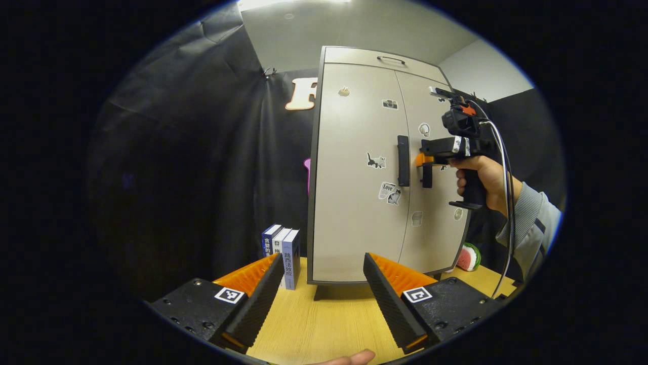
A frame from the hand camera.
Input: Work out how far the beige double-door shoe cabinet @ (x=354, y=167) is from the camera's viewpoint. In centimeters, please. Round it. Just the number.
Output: 38
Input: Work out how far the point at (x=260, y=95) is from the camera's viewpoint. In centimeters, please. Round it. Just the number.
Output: 80
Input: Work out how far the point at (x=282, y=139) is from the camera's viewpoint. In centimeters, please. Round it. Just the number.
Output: 88
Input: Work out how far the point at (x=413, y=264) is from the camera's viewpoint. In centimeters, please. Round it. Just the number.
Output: 37
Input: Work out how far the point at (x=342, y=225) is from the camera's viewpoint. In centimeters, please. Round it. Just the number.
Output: 39
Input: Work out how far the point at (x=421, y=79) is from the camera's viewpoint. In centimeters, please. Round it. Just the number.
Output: 37
